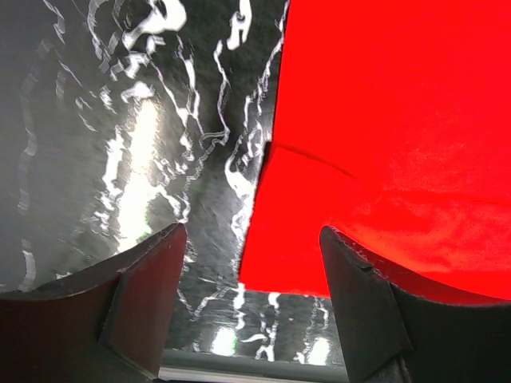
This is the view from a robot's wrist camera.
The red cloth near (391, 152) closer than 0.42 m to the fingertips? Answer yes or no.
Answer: yes
